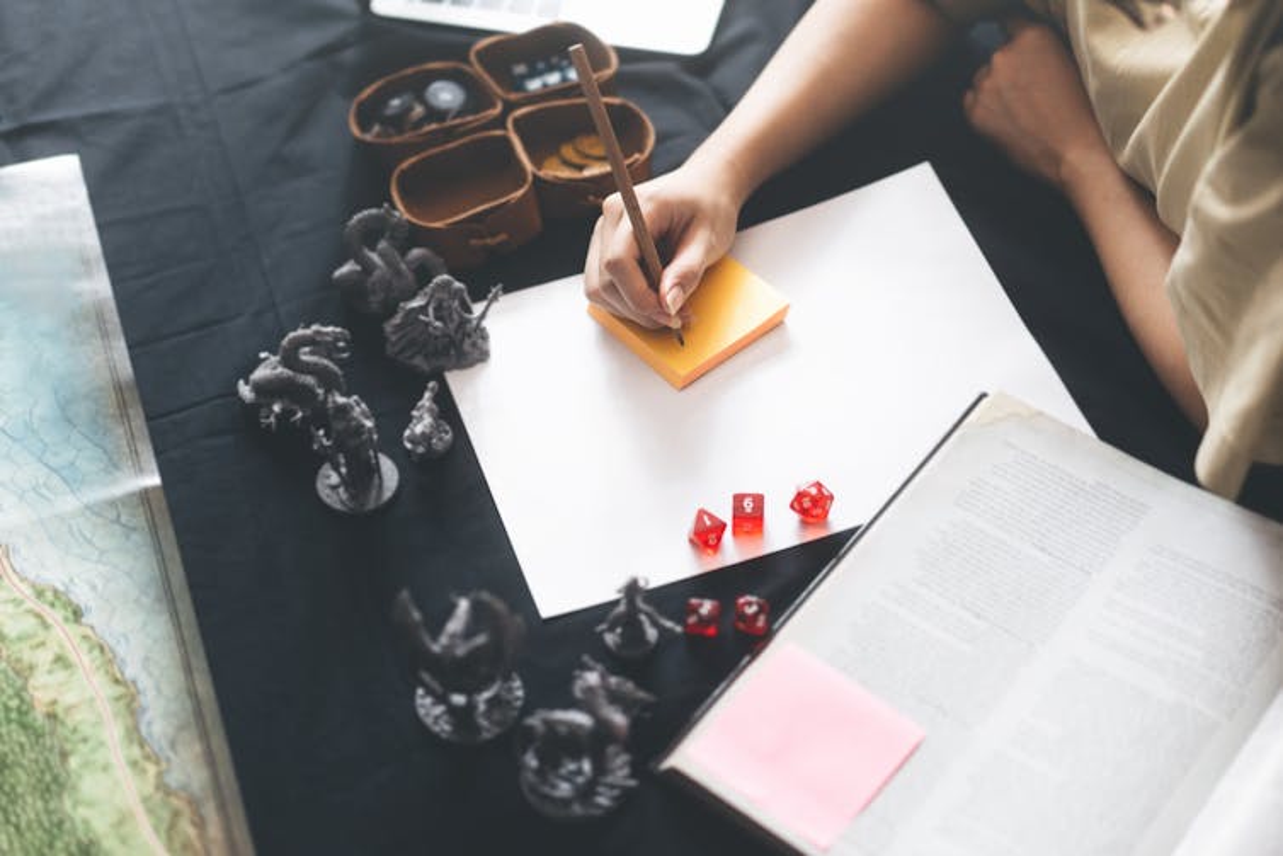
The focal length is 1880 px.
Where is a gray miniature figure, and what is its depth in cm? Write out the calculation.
Position in the image: (581, 746)
Edges: (547, 816), (616, 676)
Span in the image = sqrt((616 - 547)^2 + (816 - 676)^2) = 156 px
True span ≈ 6.8 cm
Distance = focal length * true span / span in the image = 1880 * 6.8 / 156 = 81.9 cm
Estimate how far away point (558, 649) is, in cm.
87.3
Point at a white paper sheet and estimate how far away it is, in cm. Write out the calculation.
Position in the image: (759, 405)
Edges: (494, 497), (999, 293)
Span in the image = sqrt((999 - 494)^2 + (497 - 293)^2) = 545 px
True span ≈ 27.5 cm
Distance = focal length * true span / span in the image = 1880 * 27.5 / 545 = 94.9 cm
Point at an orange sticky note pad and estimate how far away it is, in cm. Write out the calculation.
Position in the image: (708, 327)
Edges: (633, 353), (780, 293)
Span in the image = sqrt((780 - 633)^2 + (353 - 293)^2) = 159 px
True span ≈ 8.1 cm
Distance = focal length * true span / span in the image = 1880 * 8.1 / 159 = 95.8 cm
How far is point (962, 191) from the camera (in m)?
1.01
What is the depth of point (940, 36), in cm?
104.6
